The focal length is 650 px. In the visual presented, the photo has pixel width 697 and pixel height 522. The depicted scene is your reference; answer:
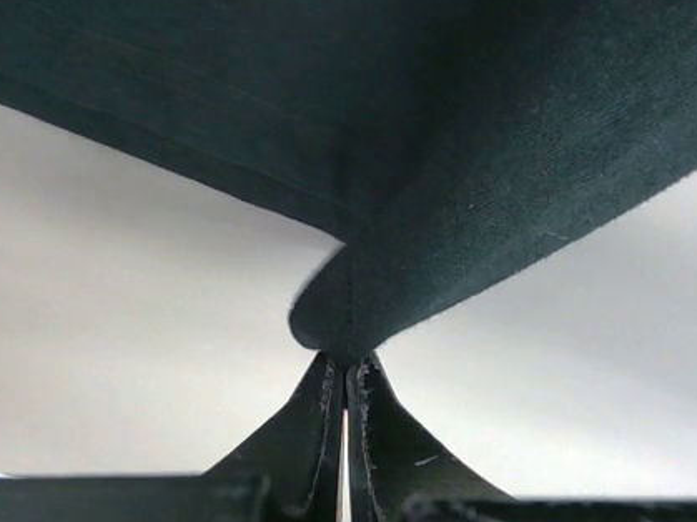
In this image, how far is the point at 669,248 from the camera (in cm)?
19.8

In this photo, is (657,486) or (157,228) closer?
(157,228)

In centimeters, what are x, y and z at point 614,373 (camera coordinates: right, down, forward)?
(9.9, 4.2, 24.0)

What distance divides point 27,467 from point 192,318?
0.475 feet

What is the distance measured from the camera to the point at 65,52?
0.156m

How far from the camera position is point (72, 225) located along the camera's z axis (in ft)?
0.648

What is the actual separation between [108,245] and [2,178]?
35mm

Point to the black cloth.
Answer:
[503, 200]

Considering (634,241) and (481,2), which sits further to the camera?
(634,241)

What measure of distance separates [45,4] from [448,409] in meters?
0.193

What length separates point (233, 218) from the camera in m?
0.195

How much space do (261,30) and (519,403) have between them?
17.3 centimetres

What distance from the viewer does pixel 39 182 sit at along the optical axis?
7.37 inches

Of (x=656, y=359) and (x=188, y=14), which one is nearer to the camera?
(x=188, y=14)

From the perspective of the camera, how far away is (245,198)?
189 millimetres

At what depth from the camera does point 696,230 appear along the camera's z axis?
193 millimetres

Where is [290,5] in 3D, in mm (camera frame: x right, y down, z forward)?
(-13, -58, 150)

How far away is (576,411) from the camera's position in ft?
0.840
